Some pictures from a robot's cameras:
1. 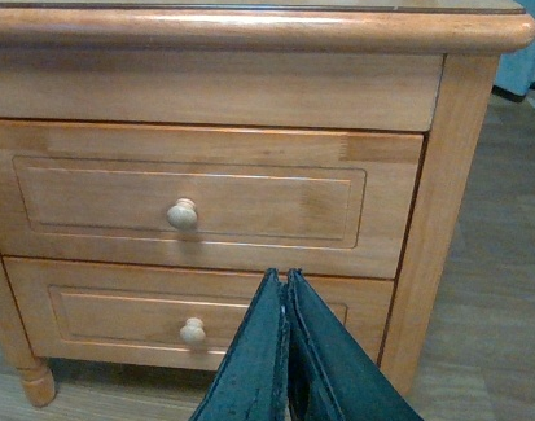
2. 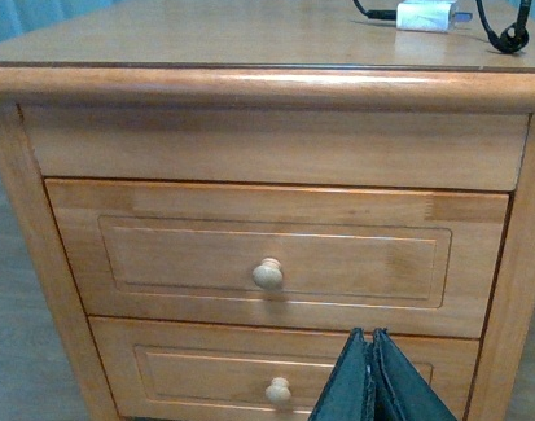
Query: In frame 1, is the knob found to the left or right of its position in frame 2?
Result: left
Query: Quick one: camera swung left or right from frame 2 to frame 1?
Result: right
